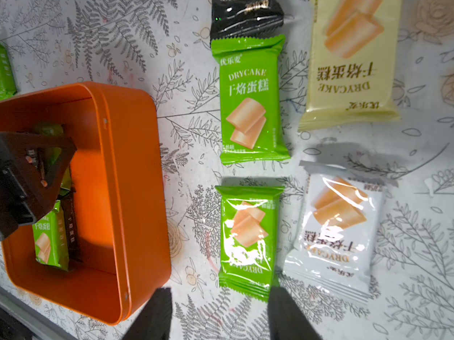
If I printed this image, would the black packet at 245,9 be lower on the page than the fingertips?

no

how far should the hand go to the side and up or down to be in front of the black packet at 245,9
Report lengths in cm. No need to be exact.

right by 2 centimetres, up by 10 centimetres

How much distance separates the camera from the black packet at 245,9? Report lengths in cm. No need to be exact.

16 centimetres

